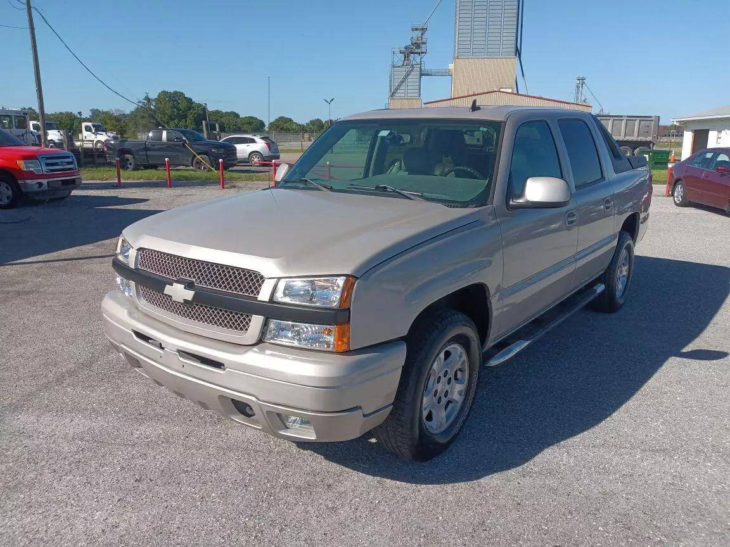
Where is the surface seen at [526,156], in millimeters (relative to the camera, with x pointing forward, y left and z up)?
(4023, -1104, 804)

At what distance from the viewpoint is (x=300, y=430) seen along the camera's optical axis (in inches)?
108

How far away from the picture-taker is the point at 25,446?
342 cm

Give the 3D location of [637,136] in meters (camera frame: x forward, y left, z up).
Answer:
(31.31, -14.53, 7.31)

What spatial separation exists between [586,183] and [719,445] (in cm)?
222

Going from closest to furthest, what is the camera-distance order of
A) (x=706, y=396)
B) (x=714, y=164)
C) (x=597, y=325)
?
(x=706, y=396)
(x=597, y=325)
(x=714, y=164)

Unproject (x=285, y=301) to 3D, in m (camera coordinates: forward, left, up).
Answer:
(2.64, 0.36, -0.12)

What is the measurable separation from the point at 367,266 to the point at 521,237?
146 centimetres

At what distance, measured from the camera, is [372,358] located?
2.64 metres

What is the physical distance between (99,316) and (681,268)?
7340 millimetres

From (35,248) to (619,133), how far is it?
3036cm

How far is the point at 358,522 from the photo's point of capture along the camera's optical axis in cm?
279

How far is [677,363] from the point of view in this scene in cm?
475

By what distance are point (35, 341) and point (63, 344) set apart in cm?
28

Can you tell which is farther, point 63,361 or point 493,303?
point 63,361

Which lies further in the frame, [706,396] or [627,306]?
[627,306]

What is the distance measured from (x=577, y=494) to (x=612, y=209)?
304cm

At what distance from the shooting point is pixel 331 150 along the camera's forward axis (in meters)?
4.61

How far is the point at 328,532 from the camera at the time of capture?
273cm

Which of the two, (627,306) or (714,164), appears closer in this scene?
(627,306)

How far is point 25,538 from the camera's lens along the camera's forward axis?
2654 millimetres

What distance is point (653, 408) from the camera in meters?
3.96

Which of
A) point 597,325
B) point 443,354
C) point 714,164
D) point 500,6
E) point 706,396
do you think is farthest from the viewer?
point 500,6
